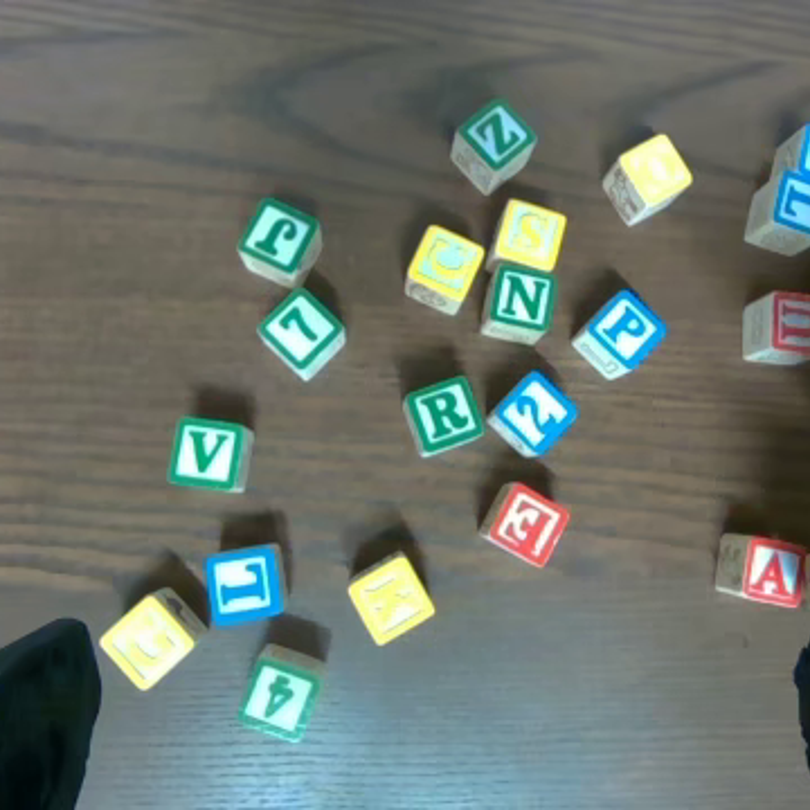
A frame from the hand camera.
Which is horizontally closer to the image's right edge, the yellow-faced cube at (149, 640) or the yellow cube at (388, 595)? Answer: the yellow cube
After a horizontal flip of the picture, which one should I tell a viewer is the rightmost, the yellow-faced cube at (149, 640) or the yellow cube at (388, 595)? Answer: the yellow-faced cube
